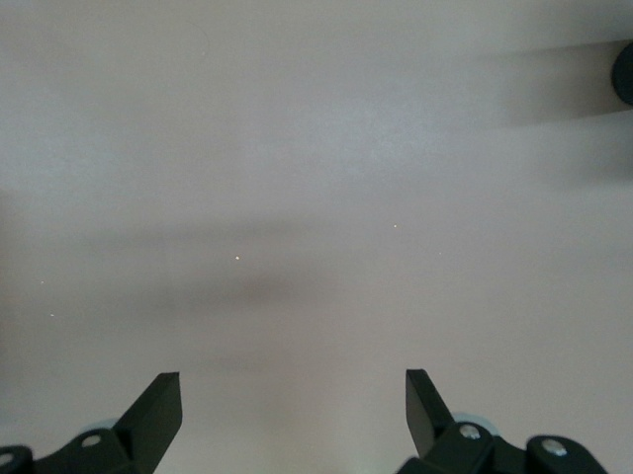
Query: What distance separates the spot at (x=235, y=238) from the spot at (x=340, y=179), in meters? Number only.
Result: 0.183
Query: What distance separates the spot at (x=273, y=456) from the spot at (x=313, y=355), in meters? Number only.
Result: 0.200
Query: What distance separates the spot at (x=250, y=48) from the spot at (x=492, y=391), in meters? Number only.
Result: 0.654
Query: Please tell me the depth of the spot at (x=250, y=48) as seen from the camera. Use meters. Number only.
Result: 0.540
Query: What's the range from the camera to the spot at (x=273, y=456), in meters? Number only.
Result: 0.650
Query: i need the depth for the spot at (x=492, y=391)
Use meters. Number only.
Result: 0.627
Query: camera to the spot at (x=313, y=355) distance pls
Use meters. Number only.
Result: 0.618
